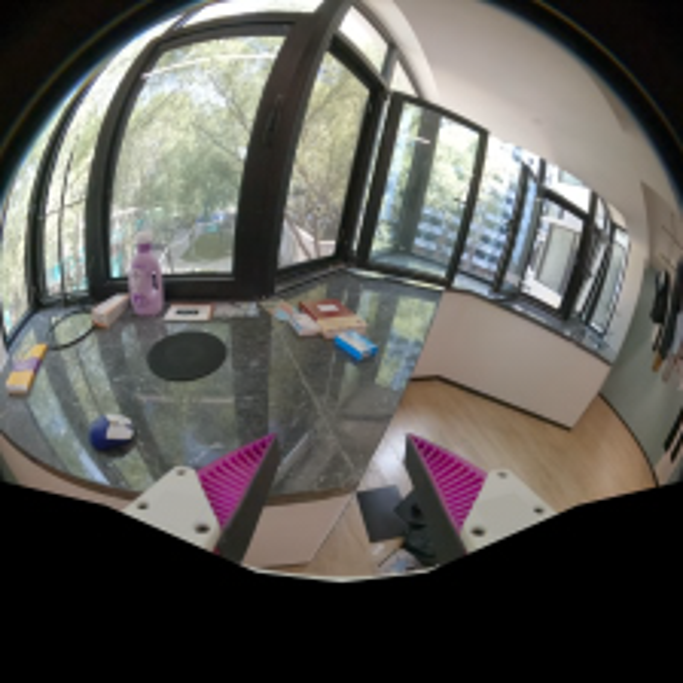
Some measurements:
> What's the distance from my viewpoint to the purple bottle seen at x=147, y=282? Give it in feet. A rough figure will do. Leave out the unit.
2
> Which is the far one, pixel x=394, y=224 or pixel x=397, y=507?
pixel x=394, y=224
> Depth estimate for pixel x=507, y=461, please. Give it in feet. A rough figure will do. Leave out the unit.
5
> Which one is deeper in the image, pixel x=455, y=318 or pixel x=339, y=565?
pixel x=455, y=318
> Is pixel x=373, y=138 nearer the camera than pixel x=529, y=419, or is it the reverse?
pixel x=373, y=138
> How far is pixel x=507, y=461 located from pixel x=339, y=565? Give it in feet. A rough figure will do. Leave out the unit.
5
